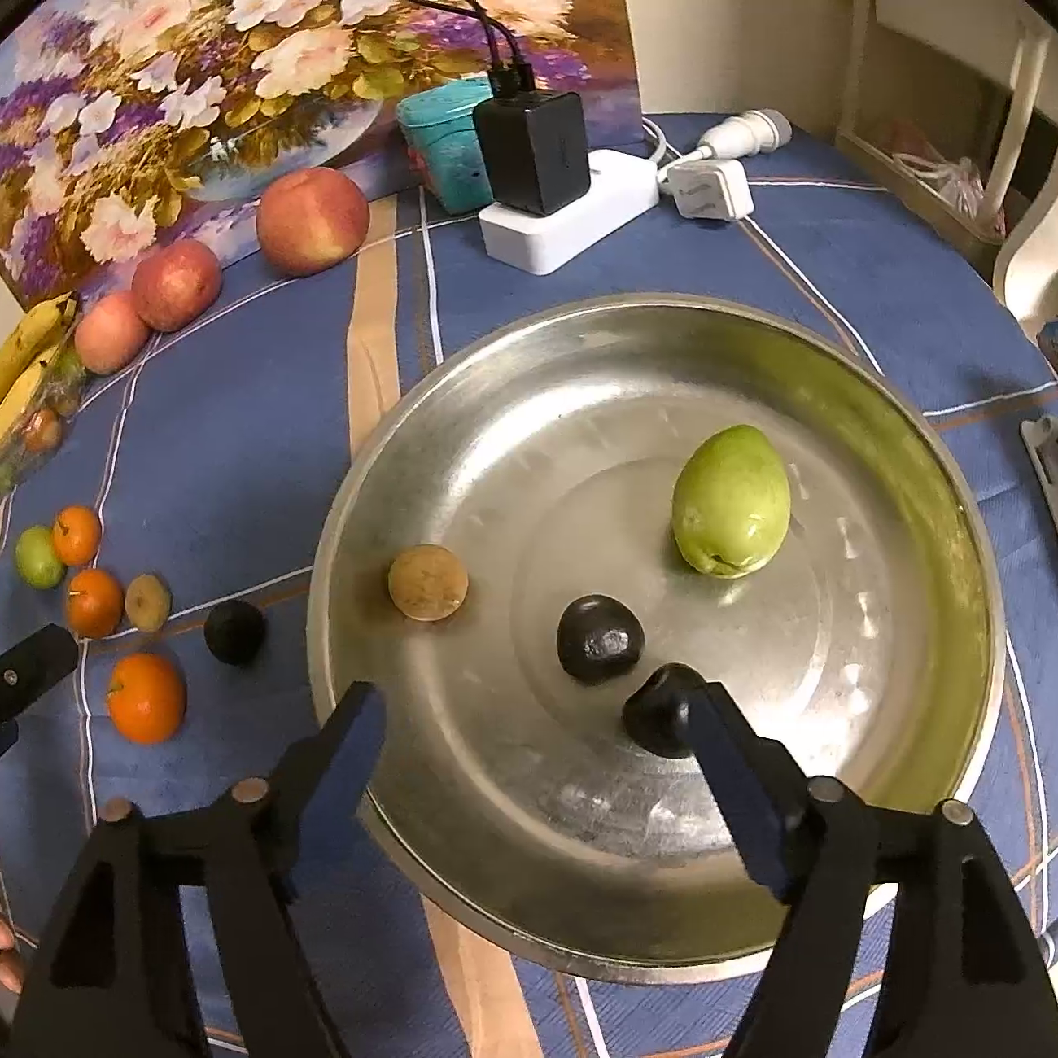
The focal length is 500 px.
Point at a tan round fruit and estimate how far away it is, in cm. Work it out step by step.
Position in the image: (426, 583)
Edges: (386, 583), (469, 583)
Span in pixels = 469 - 386 = 83 px
Real span ≈ 2.7 cm
Depth = focal length · real span / span in pixels = 500 · 2.7 / 83 = 16.3 cm
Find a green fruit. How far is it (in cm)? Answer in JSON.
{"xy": [732, 503], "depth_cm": 13.9}
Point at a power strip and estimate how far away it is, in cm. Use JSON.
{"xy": [567, 223], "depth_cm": 22.1}
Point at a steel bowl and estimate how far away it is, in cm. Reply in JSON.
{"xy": [942, 505], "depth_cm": 13.7}
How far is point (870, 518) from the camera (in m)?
0.162
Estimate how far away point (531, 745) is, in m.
0.155
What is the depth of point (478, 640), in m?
0.170
